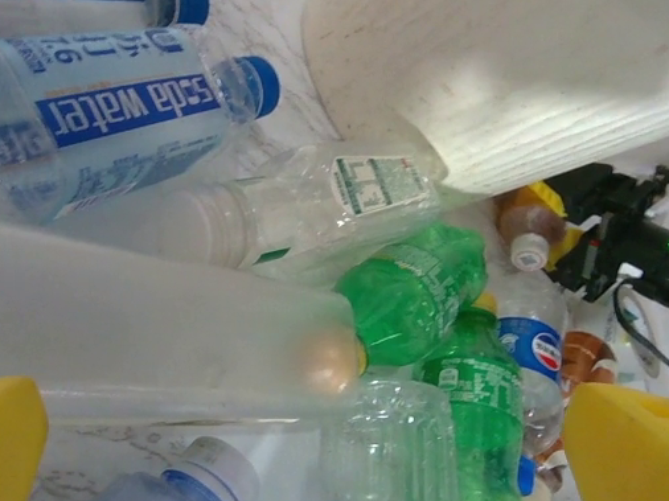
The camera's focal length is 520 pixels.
### If a crop mistakenly cut the blue-labelled bottle @ 28,128 out of the photo, which half was kept, right or left?
right

### Measuring horizontal pixel position from the image's left edge, is the blue-labelled bottle @ 28,128 nearer to that edge than the blue label @ 530,340?
yes

### Which appears later when sweeping across the photo from right to left, the blue label @ 530,340 or the green bottle @ 407,294?
the green bottle

### Starting a slow downward pan at the top of the picture, which would a viewer see before the other: the blue-labelled bottle @ 28,128 or the blue label @ 530,340?
the blue-labelled bottle

### Were both items moved onto the same ray from the camera without changing their distances, which would be the occluder, the blue label @ 530,340 or the blue-labelled bottle @ 28,128?
the blue-labelled bottle

